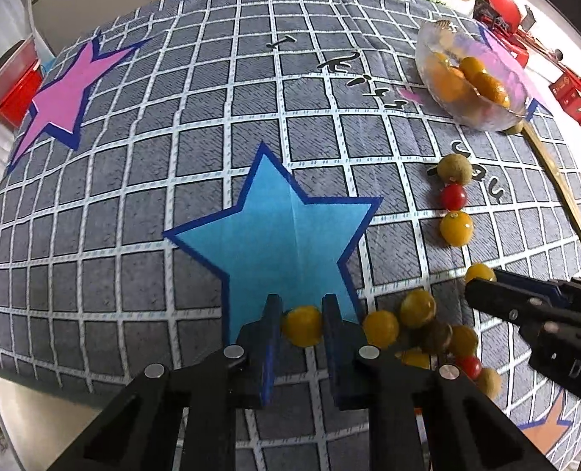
Input: How big is the depth gap between the blue star at <277, 238> and the yellow cherry tomato at <302, 326>? A rough figure will do.
Output: 4 centimeters
Input: Distance of pixel <291, 395> from the lens? A rough figure will do.
Output: 13 centimeters
Input: Tell me how far it is between pixel <190, 284> and pixel <200, 332>. A rough figure will do.
Output: 3 centimeters
Input: depth of pixel <190, 284>
A rough figure will do.
Output: 14 centimeters
Input: How much farther than pixel <350, 446> is pixel <161, 94> from the camera? A rough figure will do.
Output: 6 centimeters
Input: How much more distant than pixel <200, 332> is pixel <194, 187>? A rough figure will do.
Output: 2 centimeters
Input: Does pixel <351, 273> fall at a range of less than 26 centimeters from the camera? Return a boolean.
Output: true
